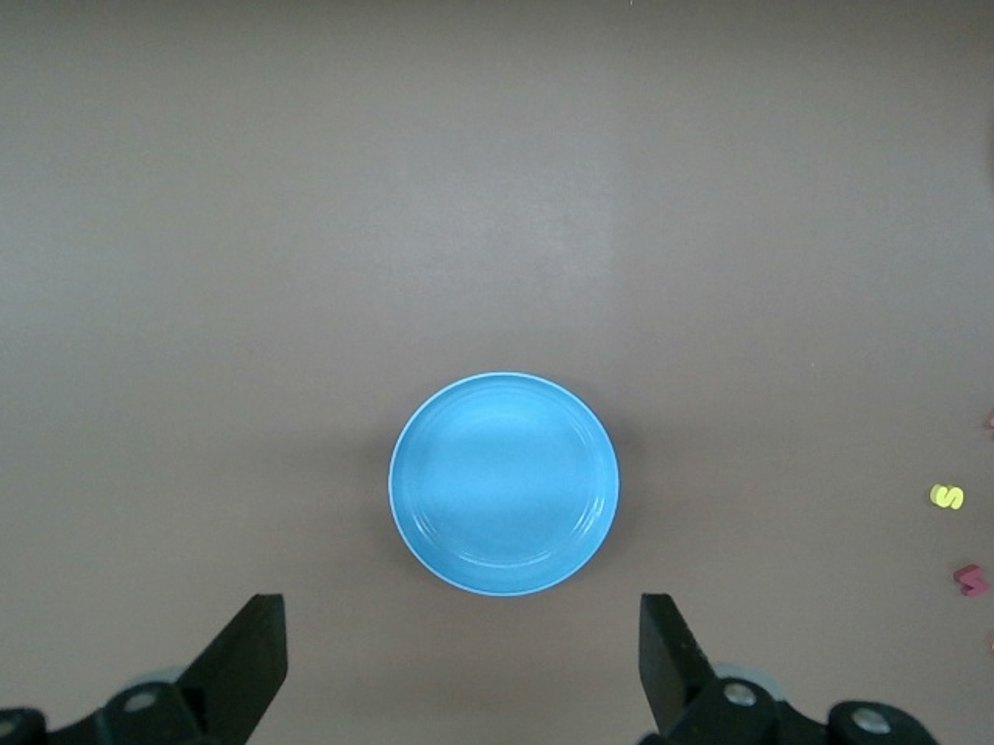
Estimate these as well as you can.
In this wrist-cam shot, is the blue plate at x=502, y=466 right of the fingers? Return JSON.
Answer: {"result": true}
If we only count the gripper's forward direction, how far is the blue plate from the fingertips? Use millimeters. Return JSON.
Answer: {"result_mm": 366}
